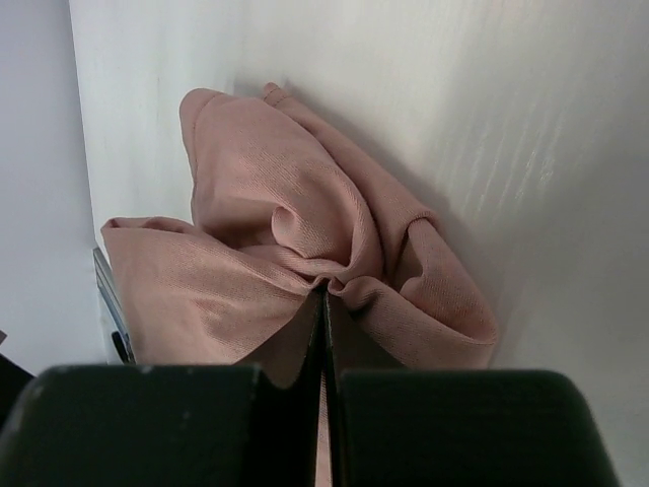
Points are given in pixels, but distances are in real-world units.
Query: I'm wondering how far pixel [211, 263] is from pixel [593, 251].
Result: 12.5 cm.
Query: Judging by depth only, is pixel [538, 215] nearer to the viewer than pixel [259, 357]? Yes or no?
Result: No.
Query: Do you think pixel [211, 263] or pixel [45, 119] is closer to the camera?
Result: Pixel [211, 263].
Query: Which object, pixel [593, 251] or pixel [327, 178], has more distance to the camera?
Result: Pixel [327, 178].
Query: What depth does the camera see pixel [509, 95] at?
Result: 10.7 cm.
